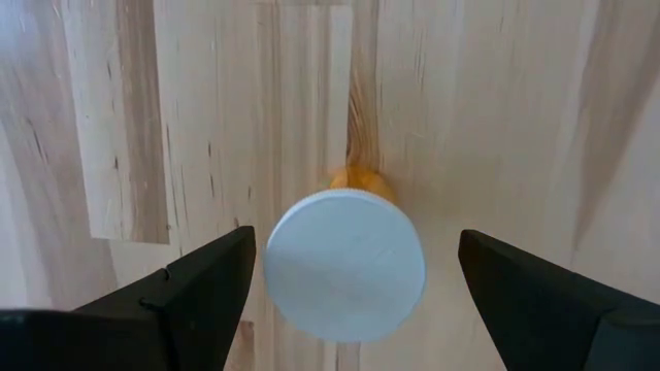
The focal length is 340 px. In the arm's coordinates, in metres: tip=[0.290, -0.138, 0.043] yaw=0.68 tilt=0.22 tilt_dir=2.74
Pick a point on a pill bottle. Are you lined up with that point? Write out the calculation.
Pill bottle: at (345, 265)
Spot straight below the gripper: (363, 246)
Offset right in the image ≈ -0.005 m
Offset up in the image ≈ 0.002 m
Image right, in the arm's axes = (cos(yaw), sin(yaw)) = (cos(0.68), sin(0.68)) = (0.778, 0.629)
Image up, in the arm's axes = (-sin(yaw), cos(yaw)) = (-0.629, 0.778)
Move = offset right × image right + offset up × image up = -0.005 × (0.778, 0.629) + 0.002 × (-0.629, 0.778) = (-0.005, -0.002) m
Target = tip + move = (0.290, -0.138) + (-0.005, -0.002) = (0.285, -0.140) m
Length of the move = √((-0.005)² + (-0.002)²) = 0.005 m
Lined up (within 0.02 m)? 0.005 < 0.02, so yes
